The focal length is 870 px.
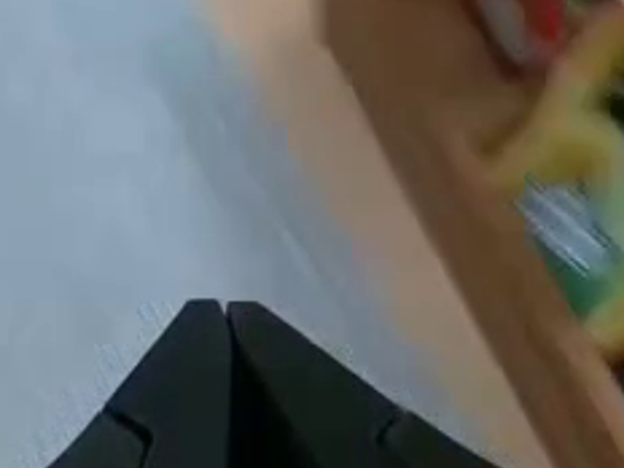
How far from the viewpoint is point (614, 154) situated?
257 millimetres

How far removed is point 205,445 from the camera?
69 millimetres

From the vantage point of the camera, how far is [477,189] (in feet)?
0.882

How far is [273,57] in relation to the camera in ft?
1.106

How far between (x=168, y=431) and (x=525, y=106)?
0.769ft

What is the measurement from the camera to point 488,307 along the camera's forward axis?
0.294 m

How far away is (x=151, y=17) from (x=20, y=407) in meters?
0.161

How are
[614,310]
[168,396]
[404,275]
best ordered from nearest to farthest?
[168,396] < [614,310] < [404,275]

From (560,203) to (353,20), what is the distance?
0.100 m

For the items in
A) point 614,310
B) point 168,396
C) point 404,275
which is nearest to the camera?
point 168,396

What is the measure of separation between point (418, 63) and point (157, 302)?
0.384 feet

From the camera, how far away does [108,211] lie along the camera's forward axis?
30.7cm

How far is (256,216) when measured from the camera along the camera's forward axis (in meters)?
0.311

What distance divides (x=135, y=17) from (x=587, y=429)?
0.217 metres

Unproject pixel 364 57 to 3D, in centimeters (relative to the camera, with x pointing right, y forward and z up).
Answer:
(1.7, 31.4, 6.3)

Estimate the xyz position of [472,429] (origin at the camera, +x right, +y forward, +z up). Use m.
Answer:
(0.048, 0.289, -0.060)

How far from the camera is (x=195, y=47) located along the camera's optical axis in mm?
336

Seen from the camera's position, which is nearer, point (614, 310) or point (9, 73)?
point (614, 310)

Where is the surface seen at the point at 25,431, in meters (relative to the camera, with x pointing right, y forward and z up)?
(-0.093, 0.274, -0.064)

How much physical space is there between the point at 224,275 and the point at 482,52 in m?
0.127

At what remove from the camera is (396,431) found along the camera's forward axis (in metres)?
0.073
